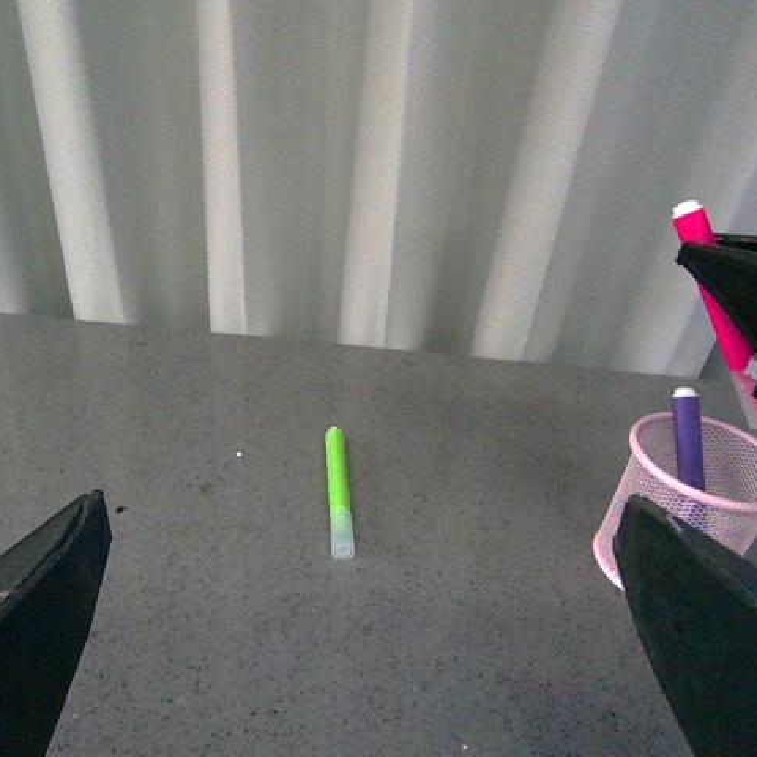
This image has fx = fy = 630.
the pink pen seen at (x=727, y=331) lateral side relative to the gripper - Right.
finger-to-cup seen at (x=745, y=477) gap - 40.7 centimeters.
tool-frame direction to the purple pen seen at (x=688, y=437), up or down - Down.
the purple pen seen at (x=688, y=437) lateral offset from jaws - Right: 24.0 centimeters.
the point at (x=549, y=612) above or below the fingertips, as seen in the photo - Below.
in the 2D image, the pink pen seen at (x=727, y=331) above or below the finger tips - Above.
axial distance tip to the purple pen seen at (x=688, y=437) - 25.2 centimeters.
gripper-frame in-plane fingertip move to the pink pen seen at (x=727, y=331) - Right: 21.0 centimeters / down: 6.5 centimeters.
